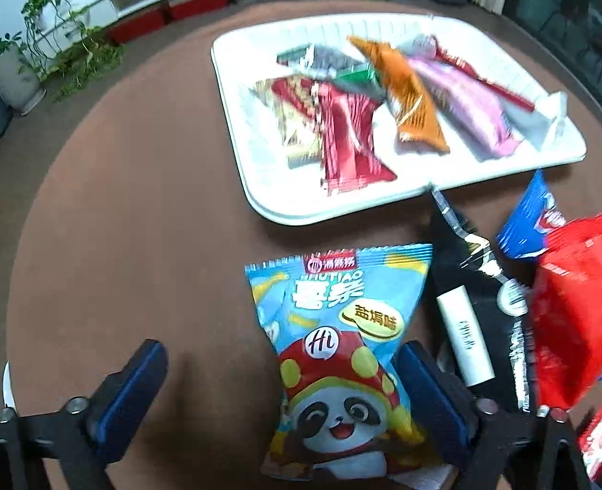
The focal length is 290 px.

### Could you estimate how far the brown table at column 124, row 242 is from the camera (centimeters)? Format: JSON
{"answer_cm": 19.9}

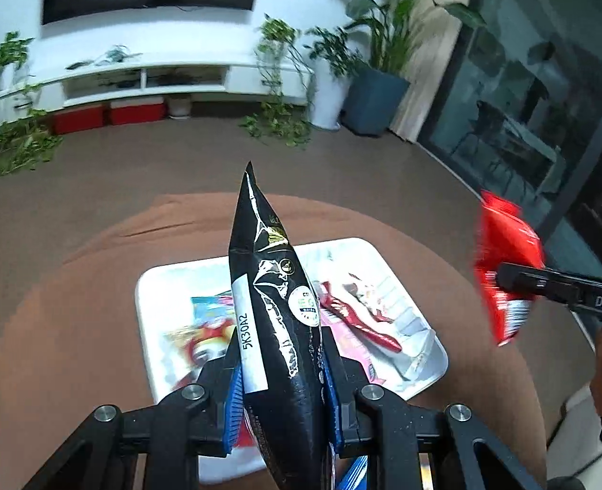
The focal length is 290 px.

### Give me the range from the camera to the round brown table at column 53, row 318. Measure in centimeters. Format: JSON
{"answer_cm": 24.8}

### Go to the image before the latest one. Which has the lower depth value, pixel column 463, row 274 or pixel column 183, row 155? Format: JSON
{"answer": "pixel column 463, row 274"}

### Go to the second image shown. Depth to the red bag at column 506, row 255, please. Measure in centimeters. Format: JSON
{"answer_cm": 20.6}

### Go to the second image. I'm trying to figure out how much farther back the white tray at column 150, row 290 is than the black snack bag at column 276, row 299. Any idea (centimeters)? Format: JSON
{"answer_cm": 18.8}

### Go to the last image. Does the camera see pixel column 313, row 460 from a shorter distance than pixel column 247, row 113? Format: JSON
{"answer": true}

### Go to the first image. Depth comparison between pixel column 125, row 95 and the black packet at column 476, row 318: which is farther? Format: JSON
{"answer": "pixel column 125, row 95"}

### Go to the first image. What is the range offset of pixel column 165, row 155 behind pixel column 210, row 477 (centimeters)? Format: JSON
{"answer_cm": 10.2}

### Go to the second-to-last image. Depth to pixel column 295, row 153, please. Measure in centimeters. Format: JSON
{"answer_cm": 19.1}

